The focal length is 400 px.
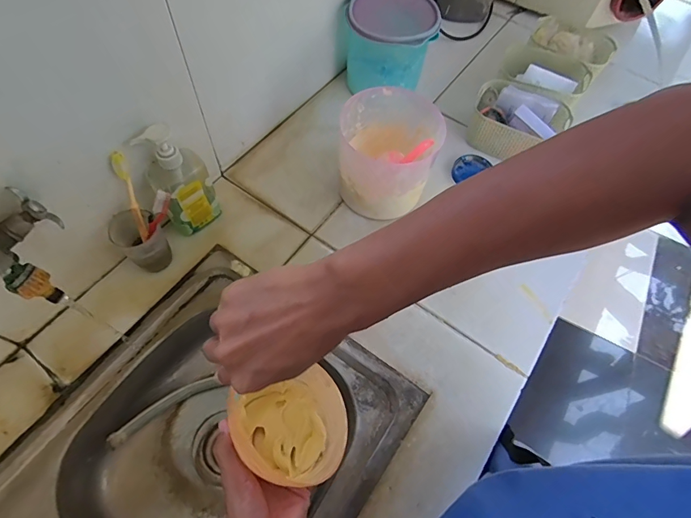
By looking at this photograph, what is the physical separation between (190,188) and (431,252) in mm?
452

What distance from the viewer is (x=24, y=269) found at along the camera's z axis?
40.1 cm

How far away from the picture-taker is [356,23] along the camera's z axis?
2.314 feet

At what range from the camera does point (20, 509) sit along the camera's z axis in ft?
1.569

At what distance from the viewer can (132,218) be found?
0.578 meters

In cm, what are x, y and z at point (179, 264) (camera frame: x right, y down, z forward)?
(-27.0, 1.0, 64.5)

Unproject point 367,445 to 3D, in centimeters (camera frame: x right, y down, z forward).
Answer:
(2.9, 25.1, 53.8)

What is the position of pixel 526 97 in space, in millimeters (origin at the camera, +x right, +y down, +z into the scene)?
(339, -303, 751)

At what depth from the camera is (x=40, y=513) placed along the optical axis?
0.479 m

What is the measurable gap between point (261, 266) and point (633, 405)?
1.490m

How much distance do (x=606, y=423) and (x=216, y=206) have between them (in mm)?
1524

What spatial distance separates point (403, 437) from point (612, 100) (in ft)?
3.010

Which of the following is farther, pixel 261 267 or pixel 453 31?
pixel 453 31

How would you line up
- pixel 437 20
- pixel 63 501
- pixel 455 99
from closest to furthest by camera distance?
pixel 63 501 < pixel 437 20 < pixel 455 99

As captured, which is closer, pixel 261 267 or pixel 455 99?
pixel 261 267

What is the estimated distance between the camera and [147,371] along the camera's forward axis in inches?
25.62

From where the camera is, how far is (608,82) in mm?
933

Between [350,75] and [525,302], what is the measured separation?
1.850 ft

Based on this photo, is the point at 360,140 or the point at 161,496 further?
the point at 360,140

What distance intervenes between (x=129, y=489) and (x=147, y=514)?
0.044 m

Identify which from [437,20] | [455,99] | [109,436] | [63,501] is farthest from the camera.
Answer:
[455,99]

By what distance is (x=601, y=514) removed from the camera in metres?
0.267

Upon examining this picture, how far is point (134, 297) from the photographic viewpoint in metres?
0.599
